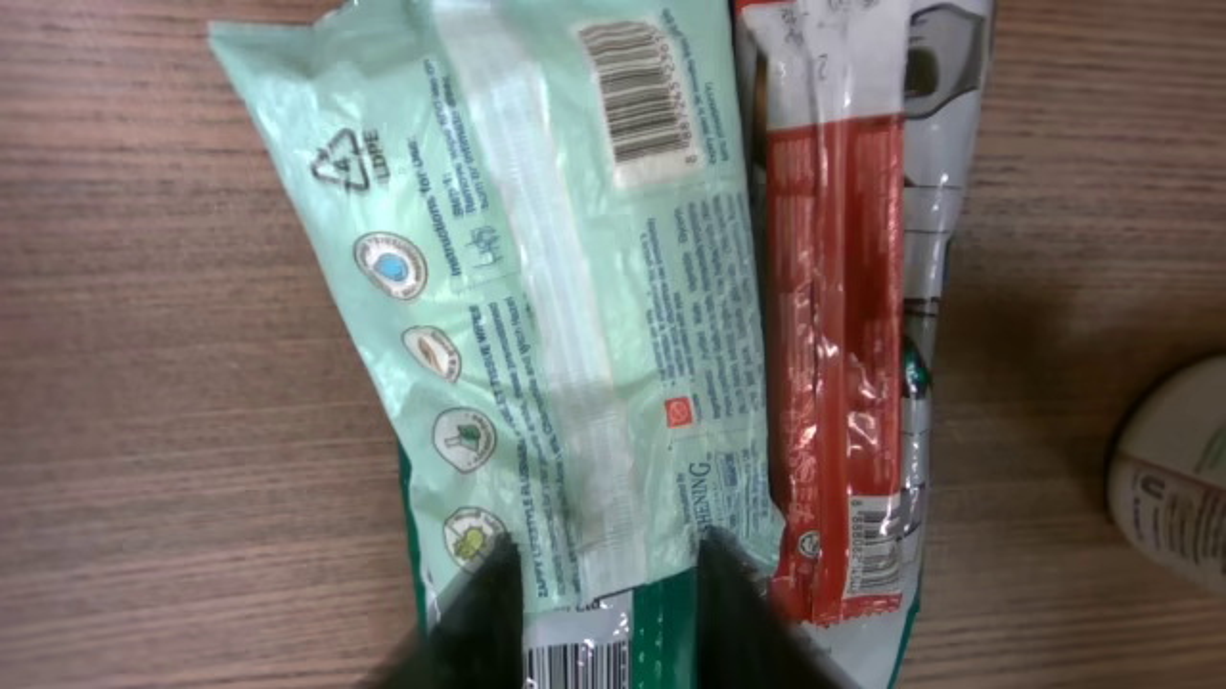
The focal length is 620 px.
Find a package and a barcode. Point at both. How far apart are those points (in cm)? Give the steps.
Package: pixel (504, 134), depth ≈ 10.0 cm
Barcode: pixel (627, 46), depth ≈ 10.3 cm
Offset across the image ≈ 2.5 cm
Depth offset = 10.3 - 10.0 = 0.3 cm
Straight-line distance = sqrt(offset across the image^2 + depth offset^2) = sqrt(2.5^2 + 0.3^2) = 2.5 cm
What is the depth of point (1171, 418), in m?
0.168
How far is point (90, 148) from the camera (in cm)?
12.0
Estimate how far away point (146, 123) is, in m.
0.120
